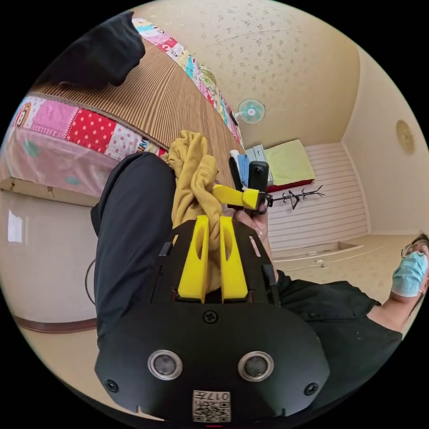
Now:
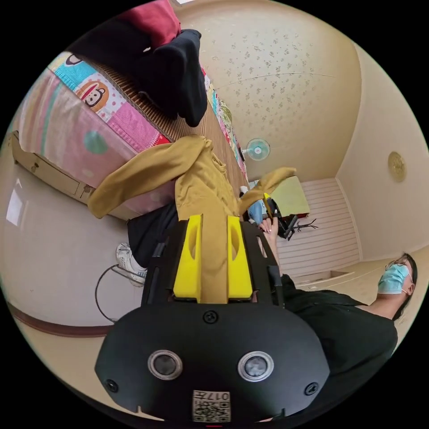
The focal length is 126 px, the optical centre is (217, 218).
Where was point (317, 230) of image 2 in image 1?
[323, 198]
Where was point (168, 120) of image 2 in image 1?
[99, 89]
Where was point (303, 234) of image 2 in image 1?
[308, 202]
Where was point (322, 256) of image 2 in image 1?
[330, 226]
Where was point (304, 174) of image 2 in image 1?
[308, 138]
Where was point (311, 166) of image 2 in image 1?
[314, 129]
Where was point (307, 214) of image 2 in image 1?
[312, 181]
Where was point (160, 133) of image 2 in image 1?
[81, 106]
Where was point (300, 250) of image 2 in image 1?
[306, 219]
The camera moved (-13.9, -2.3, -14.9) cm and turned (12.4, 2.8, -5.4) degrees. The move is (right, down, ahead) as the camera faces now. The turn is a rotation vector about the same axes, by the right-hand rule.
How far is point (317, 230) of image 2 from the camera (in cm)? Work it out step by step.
Match in image 1: (323, 198)
Lens distortion: too large to triangulate
Depth ≈ 255.9 cm
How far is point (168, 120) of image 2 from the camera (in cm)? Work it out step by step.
Match in image 1: (99, 89)
Lens distortion: too large to triangulate
Depth ≈ 33.4 cm
